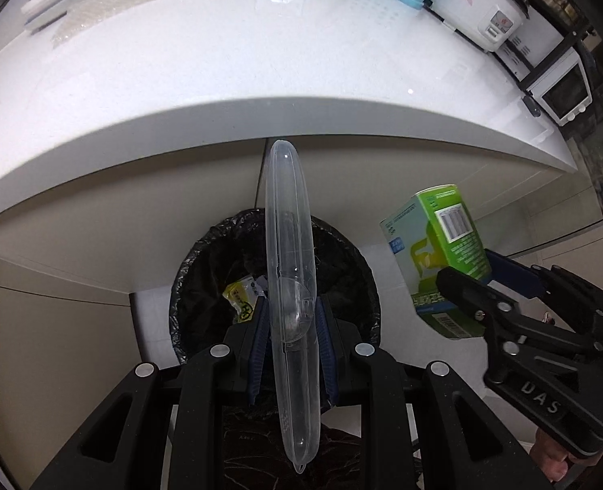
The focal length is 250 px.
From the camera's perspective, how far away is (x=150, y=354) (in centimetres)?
72.6

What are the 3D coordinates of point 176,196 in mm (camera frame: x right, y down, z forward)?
(-125, -49, 225)

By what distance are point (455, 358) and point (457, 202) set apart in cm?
132.8

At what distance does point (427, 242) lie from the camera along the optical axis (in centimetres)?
13.8

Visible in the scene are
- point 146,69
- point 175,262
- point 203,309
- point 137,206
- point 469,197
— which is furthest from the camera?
point 469,197

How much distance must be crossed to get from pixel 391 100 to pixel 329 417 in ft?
3.554

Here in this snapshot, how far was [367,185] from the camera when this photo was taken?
0.321 m

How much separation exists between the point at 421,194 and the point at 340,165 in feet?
0.436

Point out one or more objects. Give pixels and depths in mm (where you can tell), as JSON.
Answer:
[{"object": "long clear plastic case", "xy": [290, 263]}, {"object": "yellow wrapper", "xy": [241, 298], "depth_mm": 500}, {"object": "microwave", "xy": [564, 89]}, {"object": "trash bin", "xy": [196, 271], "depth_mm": 298}, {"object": "white counter", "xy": [252, 73], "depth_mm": 121}, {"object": "carton", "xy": [434, 246], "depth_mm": 133}]

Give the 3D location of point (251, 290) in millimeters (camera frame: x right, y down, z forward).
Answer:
(-104, 95, 514)

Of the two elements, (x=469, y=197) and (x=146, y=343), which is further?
(x=146, y=343)

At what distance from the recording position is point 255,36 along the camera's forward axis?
134mm

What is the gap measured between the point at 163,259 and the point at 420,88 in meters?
0.471

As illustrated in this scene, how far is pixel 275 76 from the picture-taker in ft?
0.406

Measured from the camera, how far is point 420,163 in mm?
286

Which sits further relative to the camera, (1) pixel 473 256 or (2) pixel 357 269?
(2) pixel 357 269

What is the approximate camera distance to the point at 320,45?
14.6 cm

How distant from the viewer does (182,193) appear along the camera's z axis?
0.731ft
